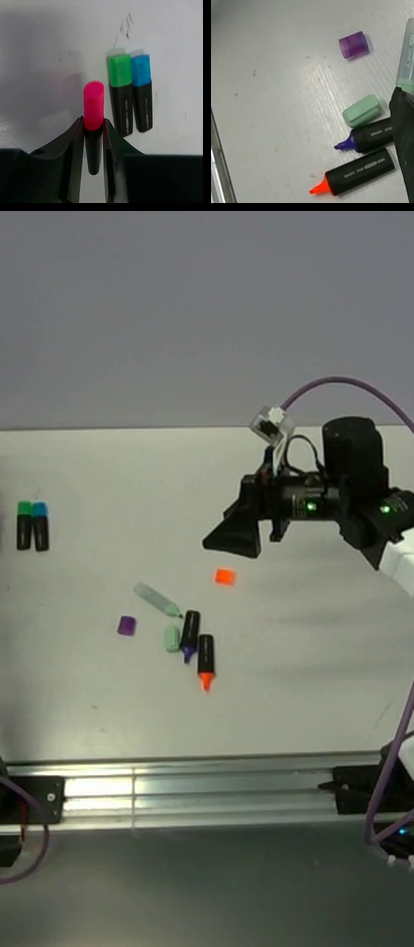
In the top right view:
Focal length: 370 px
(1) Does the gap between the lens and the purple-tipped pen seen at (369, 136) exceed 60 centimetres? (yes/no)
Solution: No
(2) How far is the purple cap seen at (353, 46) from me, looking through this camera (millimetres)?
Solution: Roughly 440 millimetres.
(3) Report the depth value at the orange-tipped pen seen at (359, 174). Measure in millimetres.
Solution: It's roughly 405 millimetres from the lens.
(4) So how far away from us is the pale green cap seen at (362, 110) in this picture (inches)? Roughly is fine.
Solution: It's about 16 inches away.
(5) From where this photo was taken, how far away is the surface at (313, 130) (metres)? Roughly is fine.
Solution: Looks like 0.45 metres.
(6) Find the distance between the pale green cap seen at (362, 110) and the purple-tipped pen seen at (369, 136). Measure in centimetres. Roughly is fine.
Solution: Somewhere around 3 centimetres.
